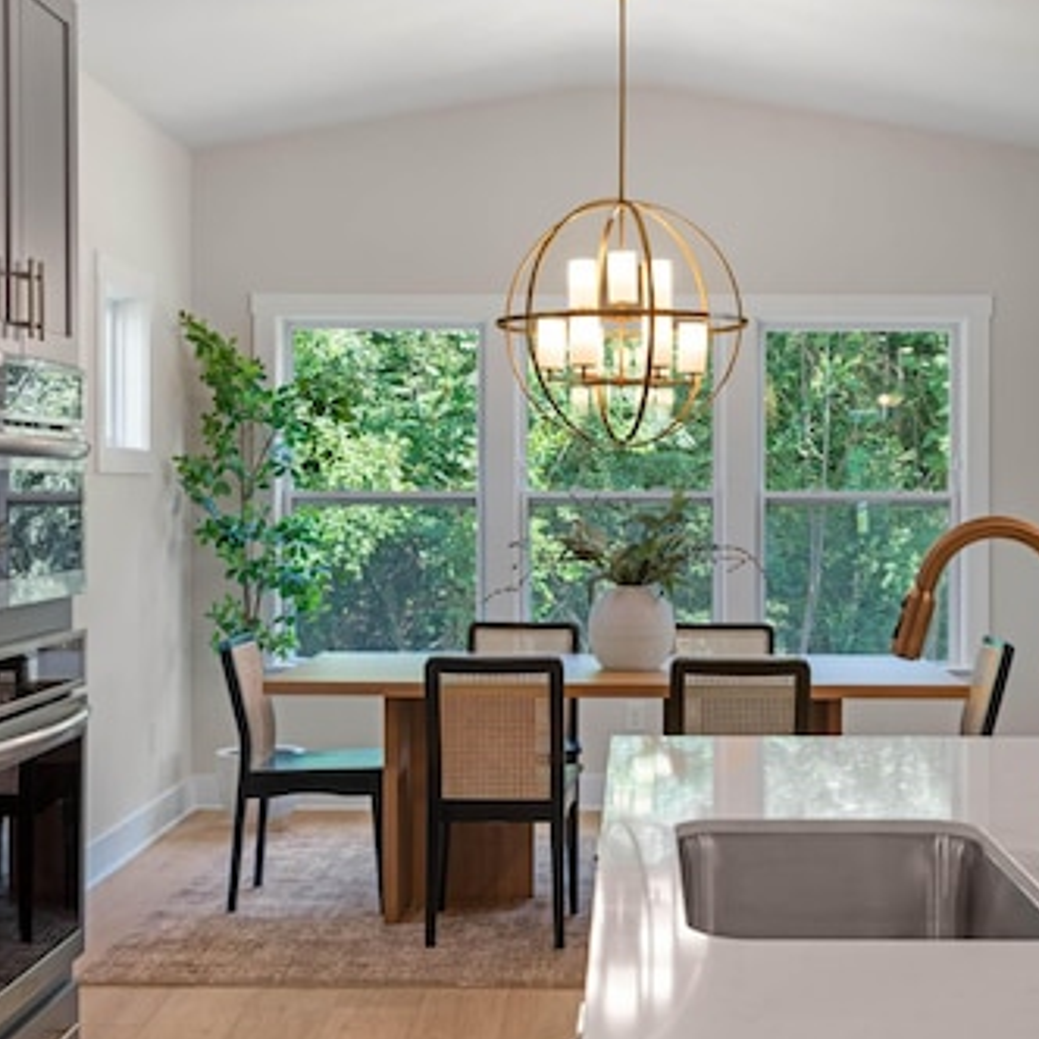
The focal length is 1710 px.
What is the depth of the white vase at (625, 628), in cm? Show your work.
Endpoints: (587, 628), (674, 628)
Real size ≈ 28.1 cm
Size in pixels = 674 − 587 = 87 px
Depth = focal length × real size / size in pixels = 1710 × 28.1 / 87 = 552.3 cm
